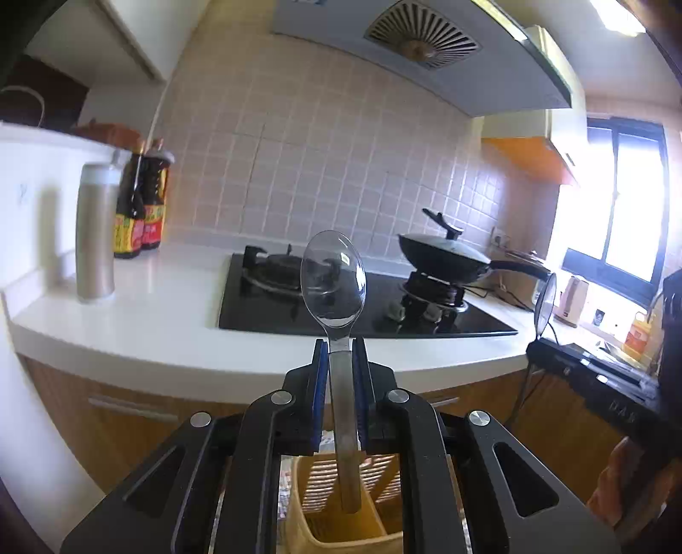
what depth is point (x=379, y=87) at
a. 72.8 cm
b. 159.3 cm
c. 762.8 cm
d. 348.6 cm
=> a.
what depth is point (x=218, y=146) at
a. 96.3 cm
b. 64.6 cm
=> b.
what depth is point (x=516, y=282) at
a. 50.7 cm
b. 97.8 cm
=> b.
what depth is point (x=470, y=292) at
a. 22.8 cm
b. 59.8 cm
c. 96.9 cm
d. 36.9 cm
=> c.
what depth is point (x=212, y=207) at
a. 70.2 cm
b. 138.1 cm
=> a.
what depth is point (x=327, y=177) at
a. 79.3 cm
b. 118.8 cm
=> a.
